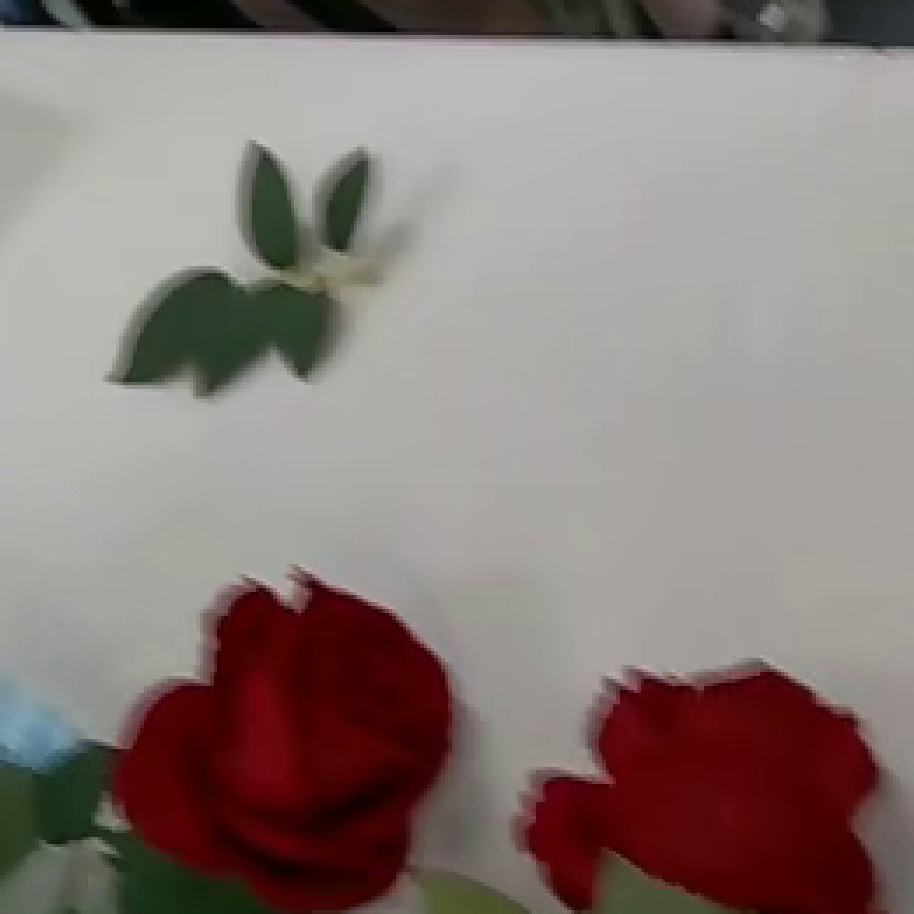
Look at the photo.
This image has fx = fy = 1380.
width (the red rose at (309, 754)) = 7 cm.
